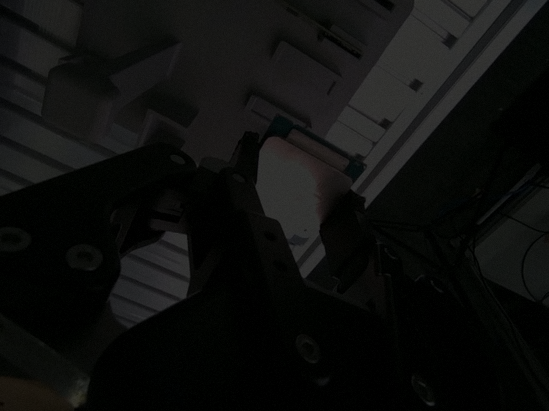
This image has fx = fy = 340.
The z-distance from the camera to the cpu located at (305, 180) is 5.8 in.
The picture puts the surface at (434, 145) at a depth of 47.2 in.
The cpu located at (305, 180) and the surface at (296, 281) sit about 3.0 in from each other.
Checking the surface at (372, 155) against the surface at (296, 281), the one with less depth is the surface at (296, 281).
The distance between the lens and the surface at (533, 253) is 49.7 in.
